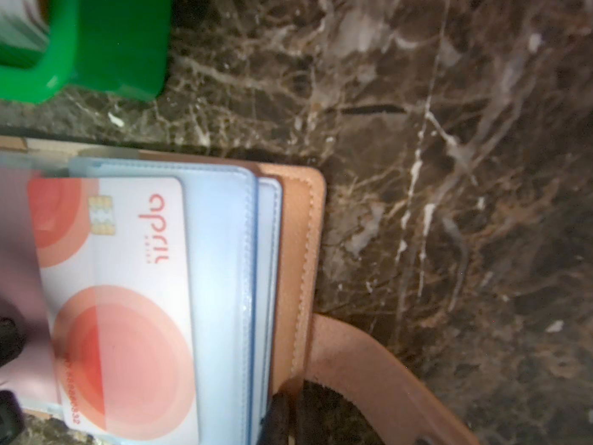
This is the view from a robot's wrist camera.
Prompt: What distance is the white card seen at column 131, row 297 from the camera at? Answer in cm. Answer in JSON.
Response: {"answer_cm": 8.5}

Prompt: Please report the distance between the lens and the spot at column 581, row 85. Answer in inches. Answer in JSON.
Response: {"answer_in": 2.9}

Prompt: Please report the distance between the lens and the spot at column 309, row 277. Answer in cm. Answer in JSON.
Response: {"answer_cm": 8.3}

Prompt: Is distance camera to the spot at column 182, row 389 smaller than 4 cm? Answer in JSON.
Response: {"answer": false}

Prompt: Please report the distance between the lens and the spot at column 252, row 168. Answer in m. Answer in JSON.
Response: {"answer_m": 0.084}

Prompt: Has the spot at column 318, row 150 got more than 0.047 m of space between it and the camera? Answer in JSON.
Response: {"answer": true}

